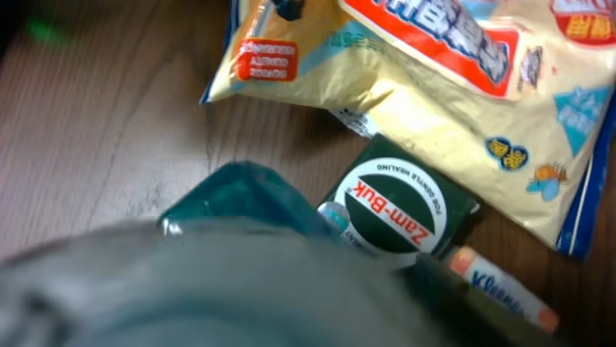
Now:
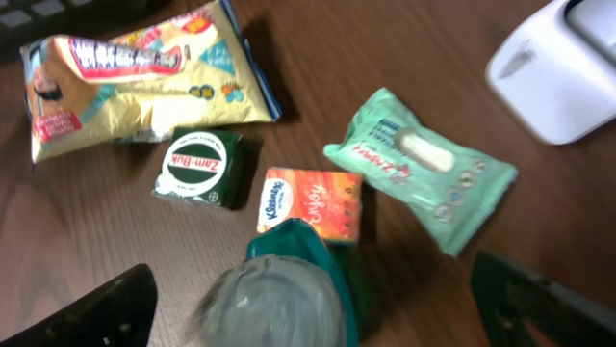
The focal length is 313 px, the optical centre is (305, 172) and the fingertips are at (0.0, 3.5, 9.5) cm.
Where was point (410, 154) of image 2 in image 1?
out of view
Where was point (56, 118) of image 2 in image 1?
[273, 49]
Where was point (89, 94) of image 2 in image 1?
[331, 27]
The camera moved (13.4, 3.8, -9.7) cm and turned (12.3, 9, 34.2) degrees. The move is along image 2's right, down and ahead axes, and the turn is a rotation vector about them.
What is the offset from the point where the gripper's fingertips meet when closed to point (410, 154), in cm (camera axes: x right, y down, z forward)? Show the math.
Match in image 1: out of view, so can't triangulate
Depth ≈ 22.3 cm
Right of the camera = (x − centre x) × depth / focal length = (410 − 305) × 22.3 / 313 = 7.5 cm
Down from the camera = (y − centre y) × depth / focal length = (154 − 172) × 22.3 / 313 = -1.3 cm
From the fingertips = (right, down, depth) − fingertips = (7.5, -1.3, 22.3) − (0.0, 3.5, 9.5) = (7.5, -4.8, 12.8) cm
Between the fingers? no
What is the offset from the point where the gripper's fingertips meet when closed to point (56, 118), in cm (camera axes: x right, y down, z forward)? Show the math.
Match in image 1: (273, 49)
Lens distortion: small
Corrected for the turn = (273, 49) rotated by (-12.3, -9, -34.2) degrees = (183, 167)
Parallax in x = 183 − 56 = 127 px
Pixels from centre = 183 − 305 = -122 px
Depth = (focal length × move right − pixels from centre × move ahead) / parallax = (313 × 13.4 − (-122) × (-9.7)) / 127 = (4194.2 − 1183.4) / 127 = 3010.8 / 127 = 23.7 cm
Right of the camera ≈ -19.1 cm
Down from the camera ≈ -4.1 cm
From the fingertips = (right, down, depth) − fingertips = (-19.1, -4.1, 23.7) − (0.0, 3.5, 9.5) = (-19.1, -7.6, 14.2) cm
Between the fingers? no
